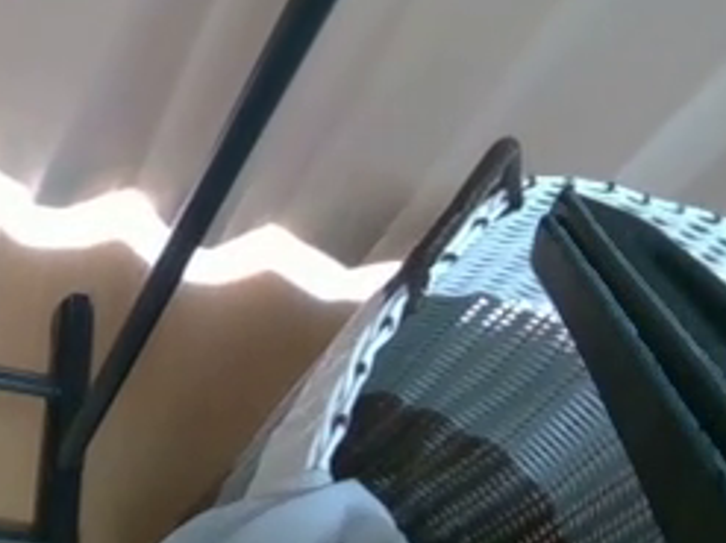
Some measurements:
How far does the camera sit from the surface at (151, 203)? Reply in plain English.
From where the picture was taken, the surface at (151, 203) is about 101.4 cm away.
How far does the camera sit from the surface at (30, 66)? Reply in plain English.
From where the picture was taken, the surface at (30, 66) is about 84.1 cm away.
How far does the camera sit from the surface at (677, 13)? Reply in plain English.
From where the picture was taken, the surface at (677, 13) is about 89.7 cm away.
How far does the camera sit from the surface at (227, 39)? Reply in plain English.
From where the picture was taken, the surface at (227, 39) is about 84.9 cm away.
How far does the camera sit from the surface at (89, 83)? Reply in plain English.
From where the picture was taken, the surface at (89, 83) is about 86.0 cm away.
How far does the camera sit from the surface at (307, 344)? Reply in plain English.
From where the picture was taken, the surface at (307, 344) is about 107.3 cm away.
